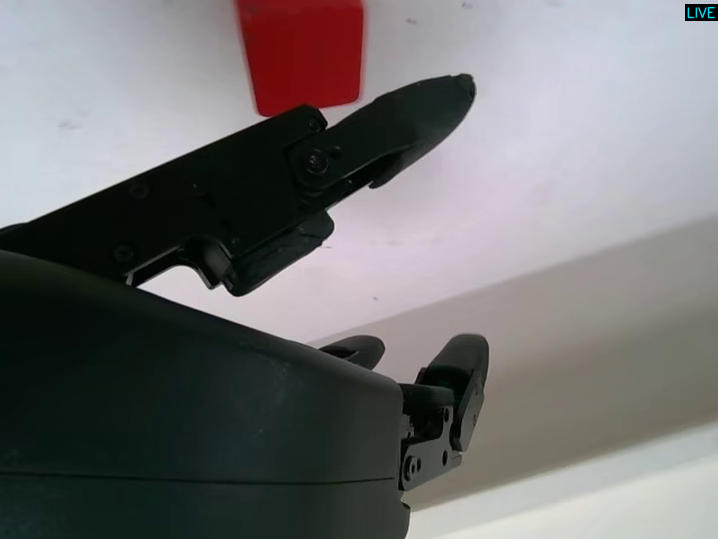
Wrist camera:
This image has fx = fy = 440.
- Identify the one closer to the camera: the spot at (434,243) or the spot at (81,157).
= spot at (81,157)
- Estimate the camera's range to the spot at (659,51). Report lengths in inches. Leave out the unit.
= 11.7
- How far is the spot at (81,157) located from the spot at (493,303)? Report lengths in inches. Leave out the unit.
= 23.3
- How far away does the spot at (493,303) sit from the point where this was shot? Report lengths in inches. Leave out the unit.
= 27.5
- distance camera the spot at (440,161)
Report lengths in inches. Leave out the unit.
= 13.4
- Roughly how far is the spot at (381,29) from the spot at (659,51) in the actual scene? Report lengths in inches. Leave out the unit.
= 8.1
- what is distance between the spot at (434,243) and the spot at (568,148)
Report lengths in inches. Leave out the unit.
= 6.1
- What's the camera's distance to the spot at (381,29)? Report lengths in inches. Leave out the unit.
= 8.9
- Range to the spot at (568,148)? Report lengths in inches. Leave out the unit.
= 14.9
